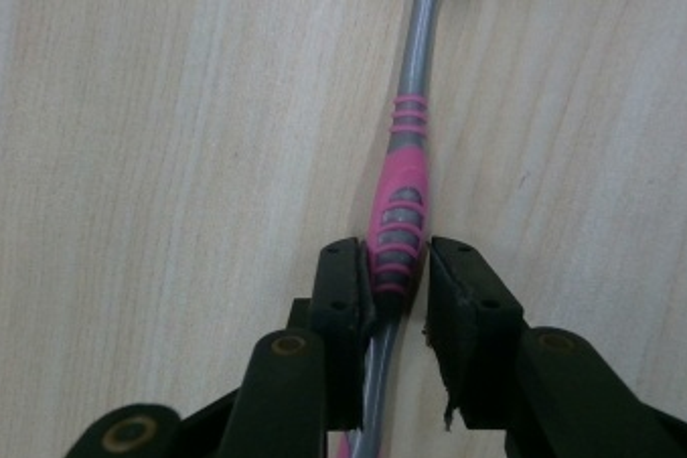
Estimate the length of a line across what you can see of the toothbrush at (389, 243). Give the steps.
Physical size ~ 1.1 cm
Edge pixels: (368, 240), (422, 249)
Size in pixels = sqrt((422 - 368)**2 + (249 - 240)**2) = 55 px
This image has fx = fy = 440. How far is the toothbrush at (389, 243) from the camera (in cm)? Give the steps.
Distance from the camera = focal length * physical size / size in pixels = 440 * 1.1 / 55 = 8.8 cm
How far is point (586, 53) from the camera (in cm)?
10.4
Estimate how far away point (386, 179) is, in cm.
8.7
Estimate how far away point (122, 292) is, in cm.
11.5
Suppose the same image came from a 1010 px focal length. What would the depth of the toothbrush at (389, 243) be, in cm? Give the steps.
Distance from the camera = focal length * physical size / size in pixels = 1010 * 1.1 / 55 = 20.2 cm
